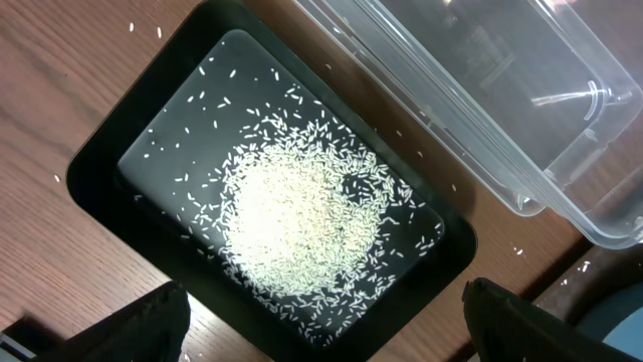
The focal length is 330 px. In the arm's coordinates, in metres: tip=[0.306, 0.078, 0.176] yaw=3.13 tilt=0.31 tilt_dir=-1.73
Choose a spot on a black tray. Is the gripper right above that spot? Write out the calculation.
Black tray: at (105, 181)
Going straight down, the gripper lands at: (313, 189)
Offset right in the image ≈ -0.168 m
Offset up in the image ≈ 0.007 m
Image right, in the arm's axes = (cos(yaw), sin(yaw)) = (cos(3.13), sin(3.13)) = (-1.000, 0.012)
Image up, in the arm's axes = (-sin(yaw), cos(yaw)) = (-0.012, -1.000)
Move = offset right · image right + offset up · image up = -0.168 · (-1.000, 0.012) + 0.007 · (-0.012, -1.000) = (0.168, -0.009) m
New position = tip + move = (0.306, 0.078) + (0.168, -0.009) = (0.474, 0.069) m
Distance to move = √(0.168² + (-0.009)²) = 0.168 m
Lined up (within 0.02 m)? 0.168 ≥ 0.02, so no
